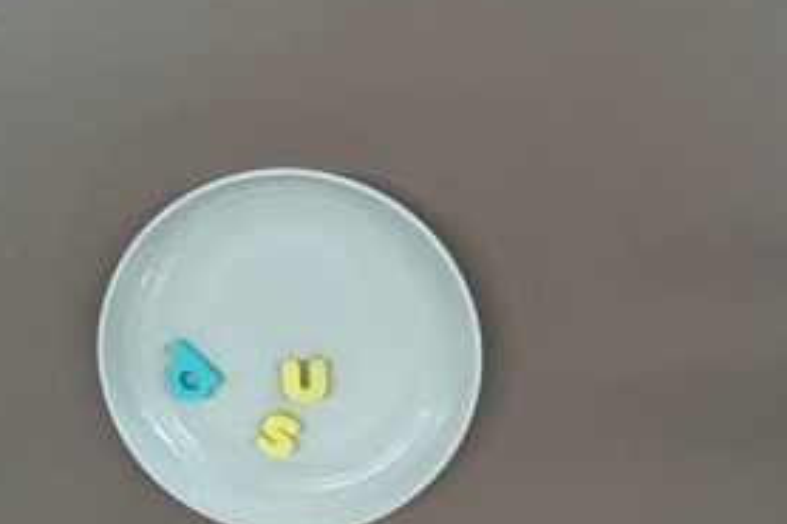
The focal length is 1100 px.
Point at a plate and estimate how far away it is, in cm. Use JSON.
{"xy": [287, 335], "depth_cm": 58.4}
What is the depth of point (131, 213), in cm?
57.7
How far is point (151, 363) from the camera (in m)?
0.58
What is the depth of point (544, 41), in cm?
55.9
